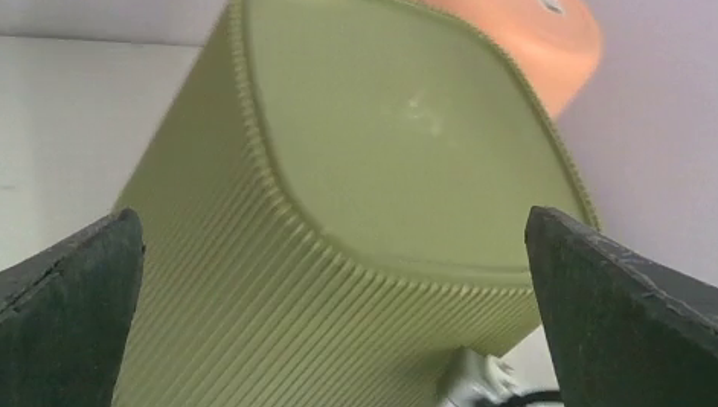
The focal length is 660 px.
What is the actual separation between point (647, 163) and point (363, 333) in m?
0.675

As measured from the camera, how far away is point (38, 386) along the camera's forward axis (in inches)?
3.90

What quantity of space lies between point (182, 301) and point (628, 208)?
0.717m

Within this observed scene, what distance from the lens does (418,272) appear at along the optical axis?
0.270m

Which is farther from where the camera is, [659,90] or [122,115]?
[659,90]

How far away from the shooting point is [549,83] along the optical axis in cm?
60.7

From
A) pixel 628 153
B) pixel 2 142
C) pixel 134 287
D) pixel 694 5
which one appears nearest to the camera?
pixel 134 287

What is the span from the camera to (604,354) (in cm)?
11.0

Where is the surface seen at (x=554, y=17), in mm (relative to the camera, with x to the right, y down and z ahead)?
(193, -184, 638)

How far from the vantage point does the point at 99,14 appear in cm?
63.6

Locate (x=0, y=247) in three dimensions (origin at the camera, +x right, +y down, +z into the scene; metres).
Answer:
(-0.272, 0.033, 0.492)

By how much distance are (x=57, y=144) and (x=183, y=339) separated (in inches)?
13.57

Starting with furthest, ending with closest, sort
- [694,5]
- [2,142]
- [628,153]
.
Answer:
[628,153] → [694,5] → [2,142]

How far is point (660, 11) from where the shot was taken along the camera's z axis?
31.63 inches

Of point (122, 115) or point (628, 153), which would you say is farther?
point (628, 153)

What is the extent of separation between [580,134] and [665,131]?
0.392 feet

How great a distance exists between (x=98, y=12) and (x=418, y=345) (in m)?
0.508

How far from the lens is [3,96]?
0.566 meters

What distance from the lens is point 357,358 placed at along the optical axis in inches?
11.59

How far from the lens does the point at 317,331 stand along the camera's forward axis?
0.918 ft

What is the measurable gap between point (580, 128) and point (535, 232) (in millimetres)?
817

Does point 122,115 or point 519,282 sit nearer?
point 519,282

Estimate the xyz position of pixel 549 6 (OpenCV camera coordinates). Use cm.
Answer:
(19.2, -19.9, 65.0)
